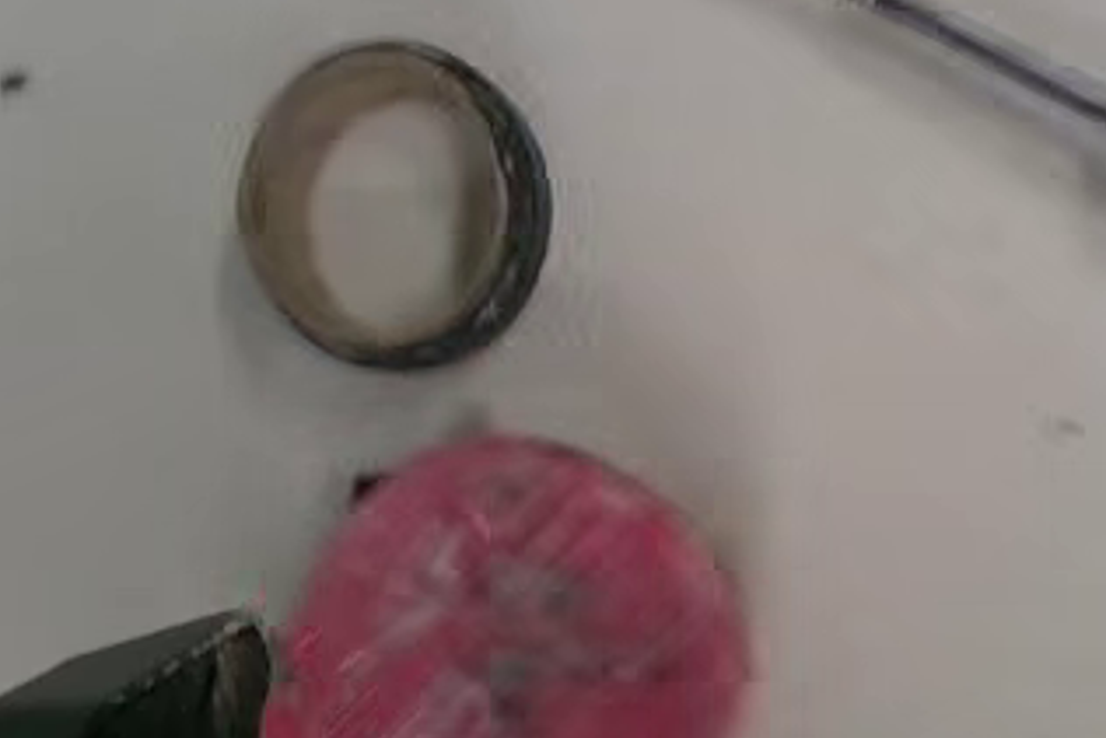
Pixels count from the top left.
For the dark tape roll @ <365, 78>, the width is 41 millimeters.
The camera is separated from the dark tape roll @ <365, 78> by 169 millimeters.
